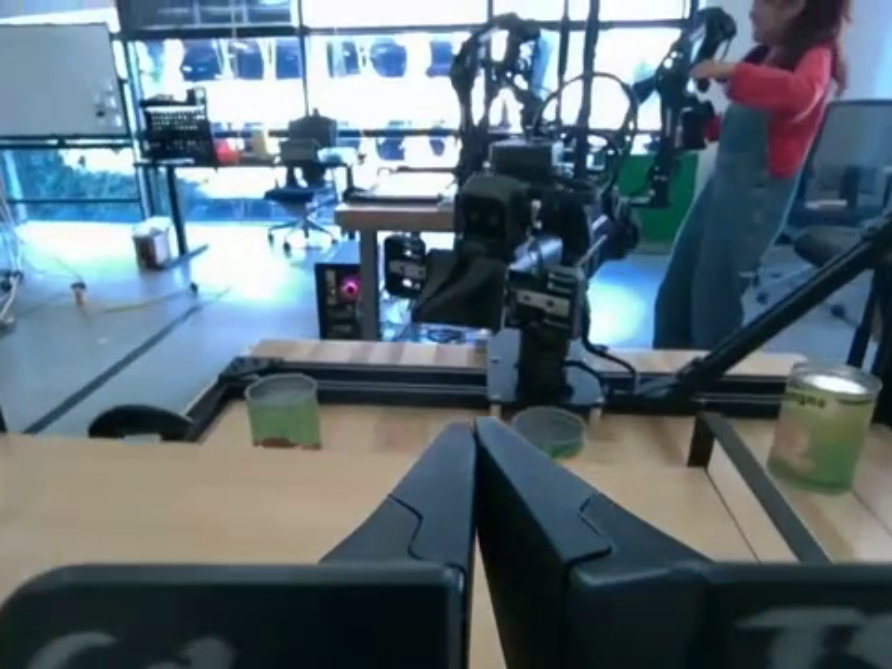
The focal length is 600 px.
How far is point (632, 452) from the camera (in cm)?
57.2
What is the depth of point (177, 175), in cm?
356.9
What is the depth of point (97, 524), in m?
0.271
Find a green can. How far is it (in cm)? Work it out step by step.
Position in the image: (829, 398)
Endpoints: (808, 487), (838, 366)
Size in the image = √((838 - 808)² + (487 - 366)²) = 125 px
Actual size ≈ 10.6 cm
Depth = focal length · actual size / size in the image = 600 · 10.6 / 125 = 50.9 cm
